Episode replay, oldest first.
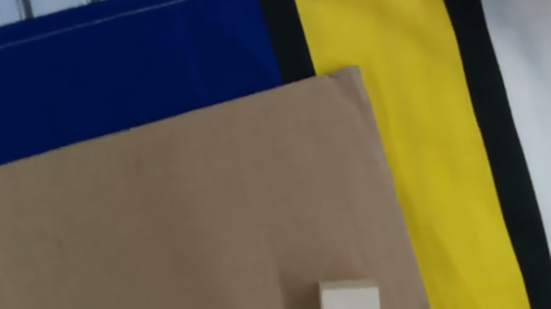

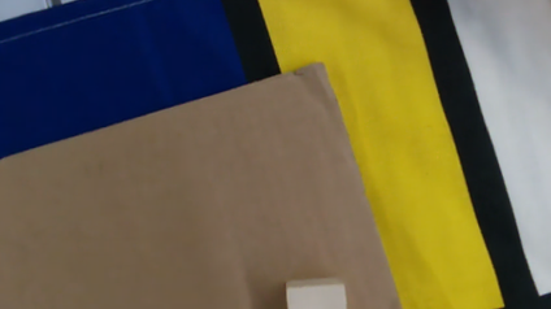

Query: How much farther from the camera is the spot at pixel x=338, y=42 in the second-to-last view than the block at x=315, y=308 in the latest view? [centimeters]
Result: 4.8cm
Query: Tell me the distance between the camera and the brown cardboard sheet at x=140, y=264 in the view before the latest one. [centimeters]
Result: 33.6cm
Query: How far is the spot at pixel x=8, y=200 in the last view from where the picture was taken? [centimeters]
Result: 33.5cm
